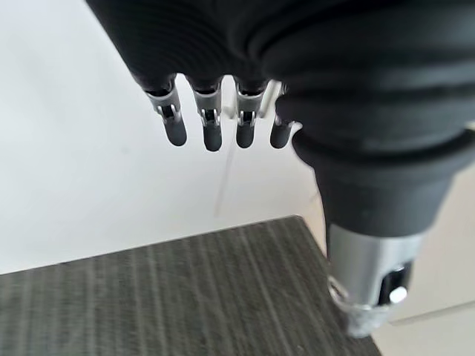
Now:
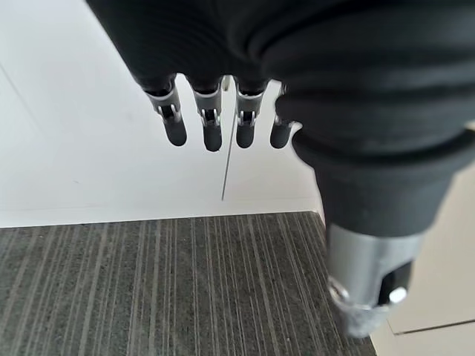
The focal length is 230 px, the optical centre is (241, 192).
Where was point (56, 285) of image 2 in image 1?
[46, 338]
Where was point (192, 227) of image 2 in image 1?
[186, 248]
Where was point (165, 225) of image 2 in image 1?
[158, 250]
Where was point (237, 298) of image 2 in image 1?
[245, 315]
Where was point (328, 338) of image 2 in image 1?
[335, 339]
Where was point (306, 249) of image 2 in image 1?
[300, 254]
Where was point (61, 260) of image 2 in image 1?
[46, 309]
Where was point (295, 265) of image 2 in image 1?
[292, 271]
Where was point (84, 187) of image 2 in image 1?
[68, 225]
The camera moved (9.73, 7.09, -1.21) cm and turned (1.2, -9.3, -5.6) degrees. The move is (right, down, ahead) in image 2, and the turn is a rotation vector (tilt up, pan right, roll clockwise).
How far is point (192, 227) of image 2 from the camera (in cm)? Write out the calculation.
In image 1: (186, 248)
Lens distortion: small
With the camera's turn undone = (186, 248) rotated by (-1.2, 9.3, 5.6) degrees = (219, 248)
Parallax in x = 219 − 192 = 27 px
Pixels from centre = 219 − 241 = -22 px
Depth = (focal length × move right − pixels from centre × move ahead) ÷ parallax = (230 × 9.73 − (-22) × (-1.21)) ÷ 27 = (2237.9 − 26.62) ÷ 27 = 2211.28 ÷ 27 = 81.9 cm
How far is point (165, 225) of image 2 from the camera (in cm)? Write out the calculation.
In image 1: (158, 250)
Lens distortion: small
With the camera's turn undone = (158, 250) rotated by (-1.2, 9.3, 5.6) degrees = (193, 246)
Parallax in x = 193 − 165 = 28 px
Pixels from centre = 193 − 241 = -48 px
Depth = (focal length × move right − pixels from centre × move ahead) ÷ parallax = (230 × 9.73 − (-48) × (-1.21)) ÷ 28 = (2237.9 − 58.08) ÷ 28 = 2179.82 ÷ 28 = 77.9 cm
